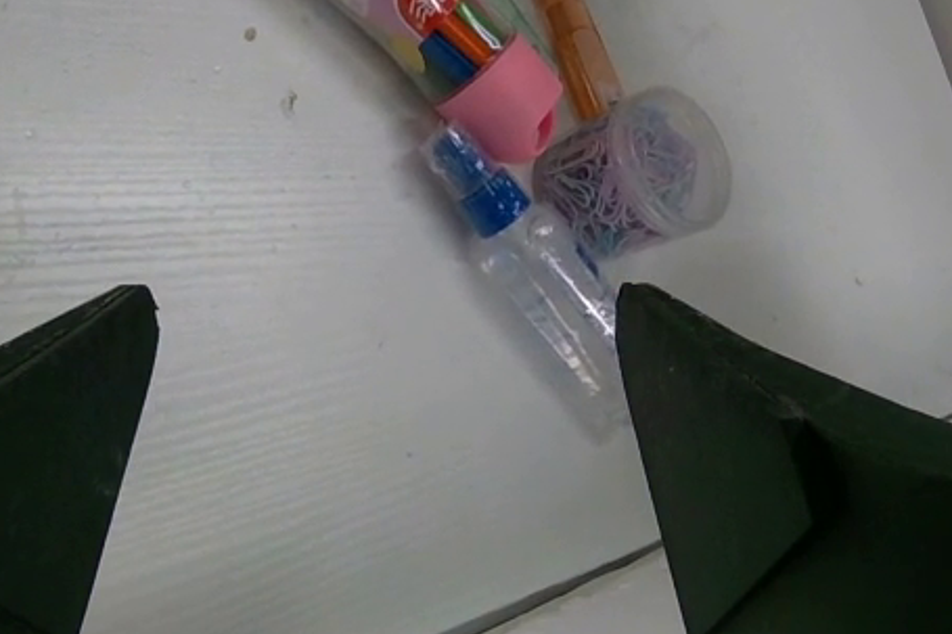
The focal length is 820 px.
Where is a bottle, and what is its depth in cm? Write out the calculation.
Position in the image: (524, 247)
Edge pixels: (504, 294), (578, 246)
Size in pixels = √((578 − 504)² + (294 − 246)²) = 88 px
True size ≈ 3.2 cm
Depth = focal length × true size / size in pixels = 820 × 3.2 / 88 = 29.8 cm
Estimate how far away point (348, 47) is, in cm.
30.9
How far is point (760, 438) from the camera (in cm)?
8.6
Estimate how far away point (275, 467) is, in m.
0.25
